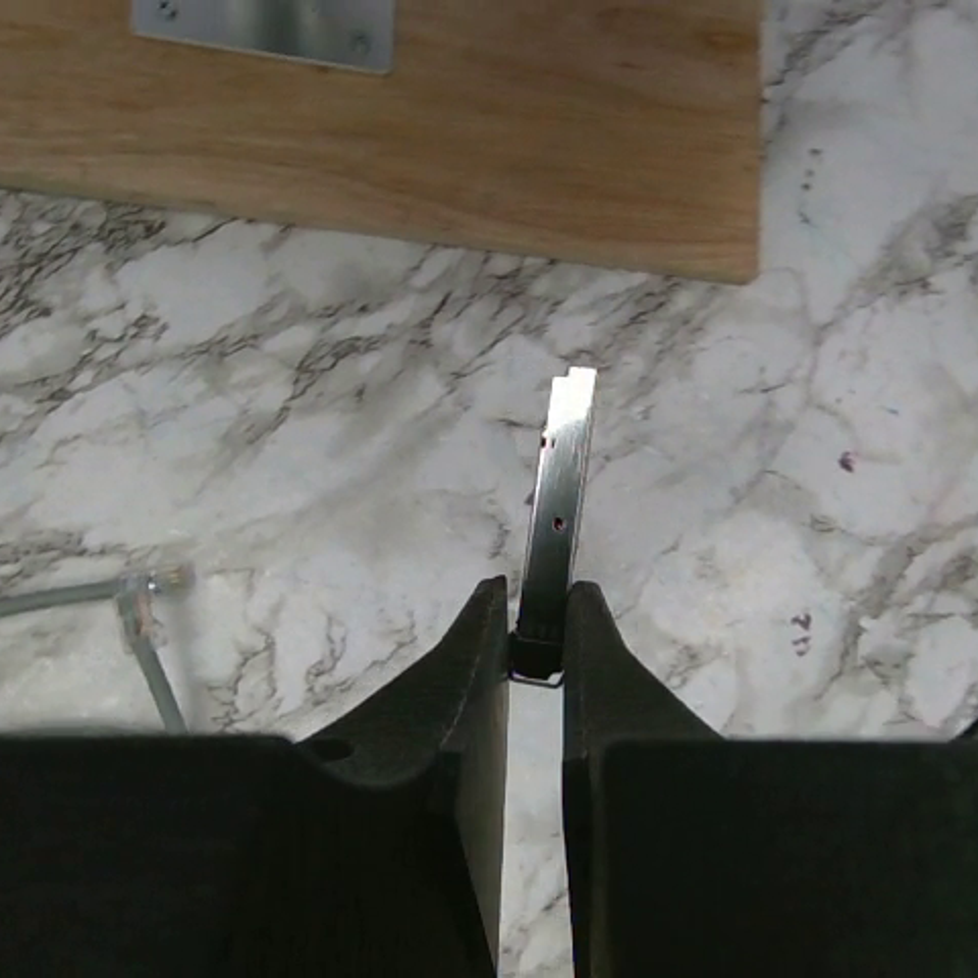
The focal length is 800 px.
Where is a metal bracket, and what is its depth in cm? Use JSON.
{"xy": [320, 31], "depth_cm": 32.7}
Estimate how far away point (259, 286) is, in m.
0.327
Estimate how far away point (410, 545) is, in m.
0.331
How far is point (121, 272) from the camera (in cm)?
31.5
